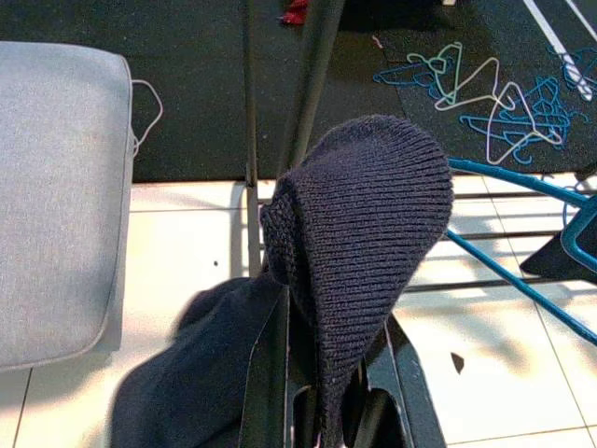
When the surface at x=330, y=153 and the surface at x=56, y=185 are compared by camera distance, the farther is the surface at x=56, y=185.
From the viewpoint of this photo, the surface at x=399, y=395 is 6.5 cm away.
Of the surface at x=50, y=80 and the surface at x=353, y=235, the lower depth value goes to the surface at x=353, y=235.
